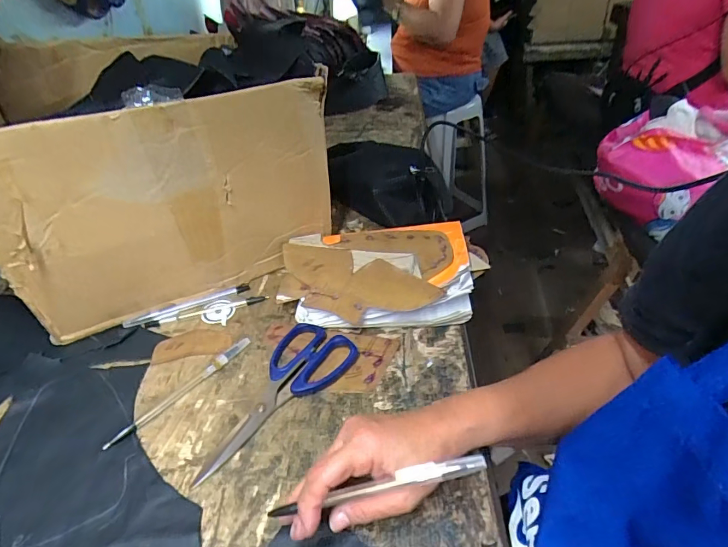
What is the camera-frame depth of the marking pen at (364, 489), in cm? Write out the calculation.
Edge pixels: (272, 509), (486, 460)
Real span across the view ≈ 14.8 cm
Span in pixels = √((486 - 272)² + (509 - 460)²) = 220 px
Focal length ≈ 420 px
Distance from the camera = focal length × real span / span in pixels = 420 × 14.8 / 220 = 28.3 cm
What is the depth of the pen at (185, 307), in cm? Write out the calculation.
Edge pixels: (123, 326), (249, 285)
Real span across the view ≈ 16.2 cm
Span in pixels = √((249 - 123)² + (326 - 285)²) = 133 px
Distance from the camera = focal length × real span / span in pixels = 420 × 16.2 / 133 = 51.2 cm
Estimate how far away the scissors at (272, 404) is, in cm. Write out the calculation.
Edge pixels: (342, 335), (191, 486)
Real span across the view ≈ 20.8 cm
Span in pixels = √((342 - 191)² + (486 - 335)²) = 214 px
Distance from the camera = focal length × real span / span in pixels = 420 × 20.8 / 214 = 40.8 cm
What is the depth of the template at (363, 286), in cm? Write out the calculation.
Edge pixels: (281, 283), (465, 266)
Real span across the view ≈ 21.4 cm
Span in pixels = √((465 - 281)² + (283 - 266)²) = 185 px
Distance from the camera = focal length × real span / span in pixels = 420 × 21.4 / 185 = 48.6 cm
